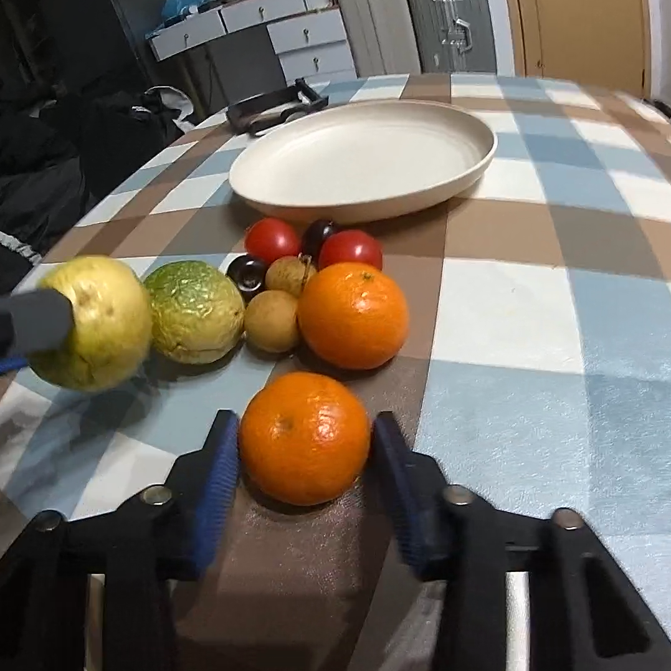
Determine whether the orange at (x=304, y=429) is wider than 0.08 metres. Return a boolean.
False
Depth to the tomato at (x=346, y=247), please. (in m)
0.183 metres
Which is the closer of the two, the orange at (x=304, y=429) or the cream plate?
The orange
